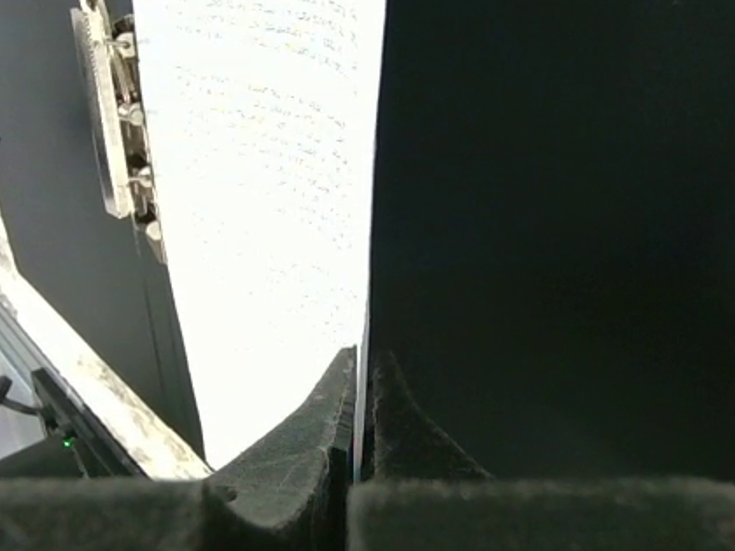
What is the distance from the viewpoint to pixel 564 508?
3.2cm

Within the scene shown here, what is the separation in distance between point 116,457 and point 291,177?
14.00 inches

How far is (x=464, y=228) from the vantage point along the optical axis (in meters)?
0.151

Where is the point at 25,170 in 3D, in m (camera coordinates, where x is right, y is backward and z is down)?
(-0.198, -0.404, -0.061)

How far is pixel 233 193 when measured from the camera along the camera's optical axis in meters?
0.220

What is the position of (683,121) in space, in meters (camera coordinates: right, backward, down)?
(0.051, -0.108, -0.025)

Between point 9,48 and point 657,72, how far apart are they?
0.345 metres

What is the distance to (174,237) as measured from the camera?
0.263m

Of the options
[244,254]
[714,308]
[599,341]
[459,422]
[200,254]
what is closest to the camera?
[714,308]

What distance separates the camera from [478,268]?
152 millimetres

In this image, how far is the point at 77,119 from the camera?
312 mm

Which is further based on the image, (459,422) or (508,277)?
(459,422)

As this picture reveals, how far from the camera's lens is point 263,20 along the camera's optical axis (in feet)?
0.593

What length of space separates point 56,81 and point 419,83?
0.235m

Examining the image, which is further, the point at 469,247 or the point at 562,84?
the point at 469,247

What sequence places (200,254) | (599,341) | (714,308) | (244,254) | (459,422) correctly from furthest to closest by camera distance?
(200,254) > (244,254) > (459,422) > (599,341) > (714,308)

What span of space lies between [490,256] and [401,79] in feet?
0.141

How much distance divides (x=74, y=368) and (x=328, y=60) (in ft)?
1.265

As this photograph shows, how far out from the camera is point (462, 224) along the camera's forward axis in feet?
0.495

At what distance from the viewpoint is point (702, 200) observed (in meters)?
0.110

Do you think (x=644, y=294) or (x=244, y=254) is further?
(x=244, y=254)

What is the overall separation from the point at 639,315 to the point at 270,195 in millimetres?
116

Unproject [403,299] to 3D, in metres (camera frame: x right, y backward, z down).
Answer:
(0.009, -0.174, 0.006)
